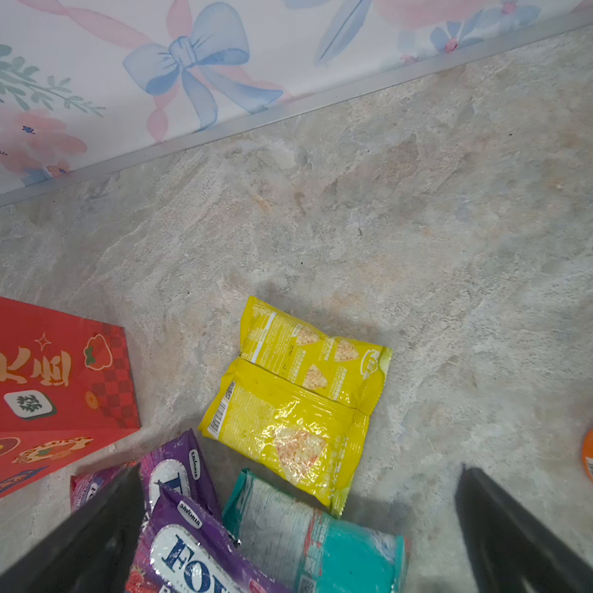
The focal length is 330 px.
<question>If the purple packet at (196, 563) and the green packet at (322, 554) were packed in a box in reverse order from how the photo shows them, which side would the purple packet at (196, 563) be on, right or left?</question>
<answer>Right.</answer>
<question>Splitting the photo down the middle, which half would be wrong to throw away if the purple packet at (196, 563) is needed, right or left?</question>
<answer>Left.</answer>
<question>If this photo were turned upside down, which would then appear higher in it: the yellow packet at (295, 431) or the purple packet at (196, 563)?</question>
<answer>The purple packet.</answer>
